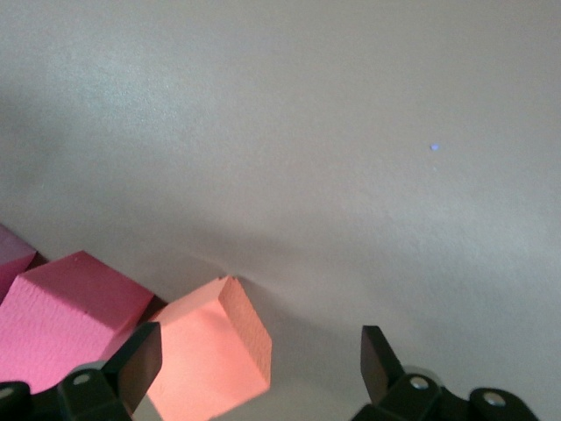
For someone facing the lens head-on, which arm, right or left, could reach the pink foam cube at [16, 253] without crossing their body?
Right
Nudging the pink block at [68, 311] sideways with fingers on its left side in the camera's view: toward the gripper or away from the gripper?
Toward the gripper
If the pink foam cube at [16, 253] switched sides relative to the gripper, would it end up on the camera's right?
Yes
